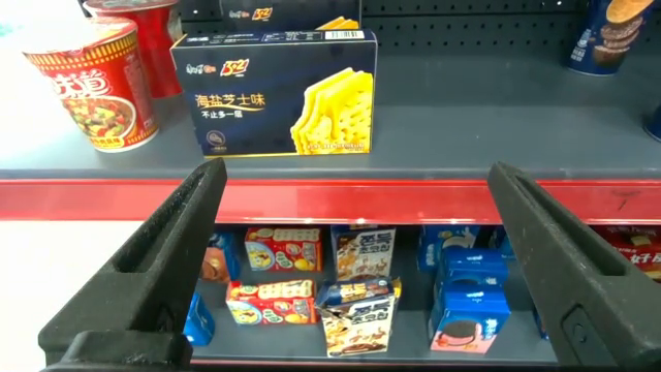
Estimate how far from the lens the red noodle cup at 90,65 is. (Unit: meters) about 0.276 m
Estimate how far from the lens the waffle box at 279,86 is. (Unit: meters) about 0.274 m
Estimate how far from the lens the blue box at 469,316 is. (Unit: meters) about 0.502 m
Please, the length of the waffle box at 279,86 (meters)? about 0.157 m
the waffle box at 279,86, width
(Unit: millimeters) about 105 mm
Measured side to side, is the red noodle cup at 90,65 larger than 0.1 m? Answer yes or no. no
